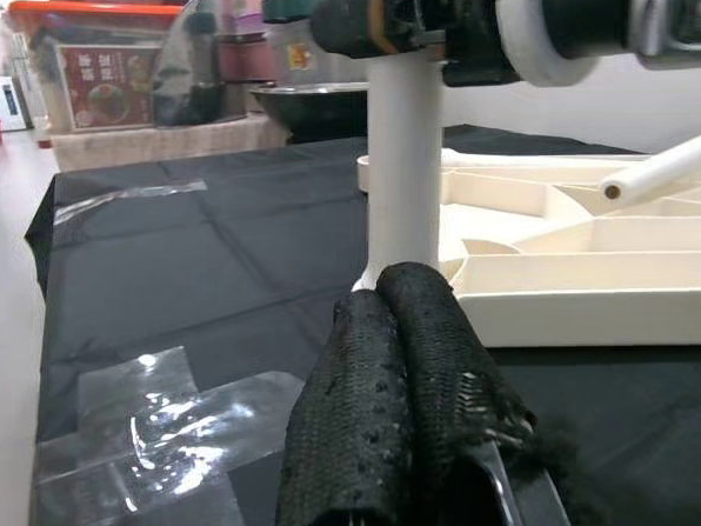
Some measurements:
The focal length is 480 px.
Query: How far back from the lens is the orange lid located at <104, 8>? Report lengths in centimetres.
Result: ~96.8cm
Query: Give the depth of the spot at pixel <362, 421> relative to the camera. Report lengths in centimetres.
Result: ~5.8cm
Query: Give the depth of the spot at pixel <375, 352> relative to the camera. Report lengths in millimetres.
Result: ~67mm
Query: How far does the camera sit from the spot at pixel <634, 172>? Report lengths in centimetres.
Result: ~35.0cm
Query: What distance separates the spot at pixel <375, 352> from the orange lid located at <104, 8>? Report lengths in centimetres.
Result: ~116.2cm
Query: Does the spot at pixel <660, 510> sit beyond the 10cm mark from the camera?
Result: yes
